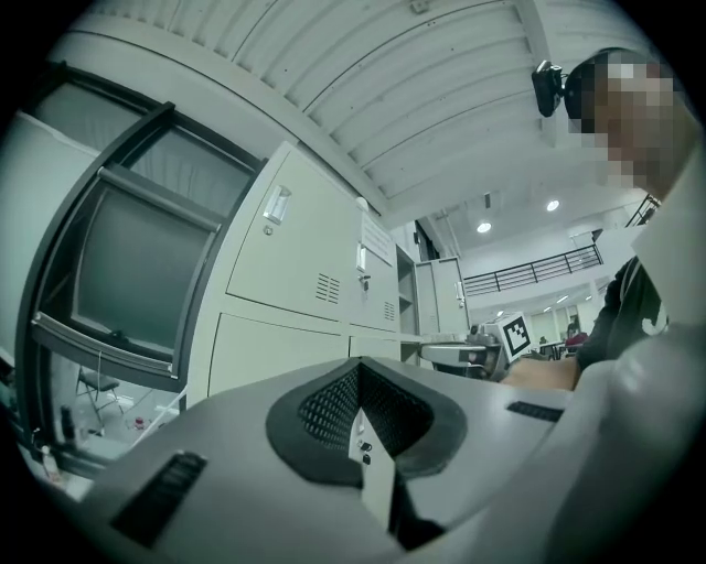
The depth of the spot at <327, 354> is 34.3 cm.
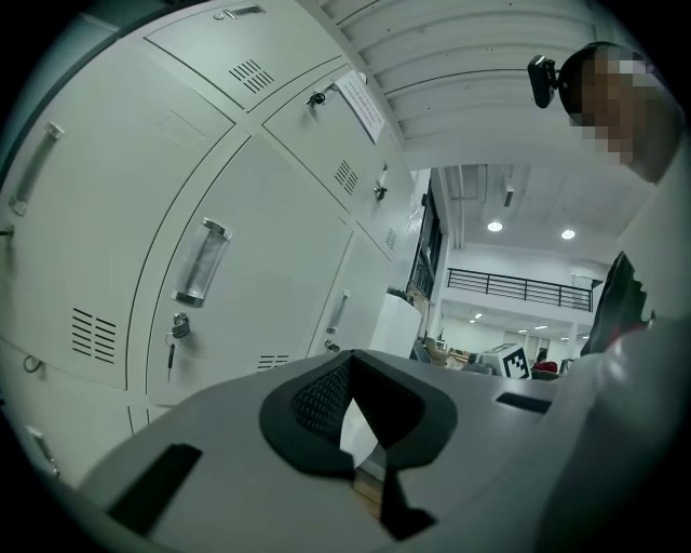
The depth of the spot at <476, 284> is 523.6 cm.
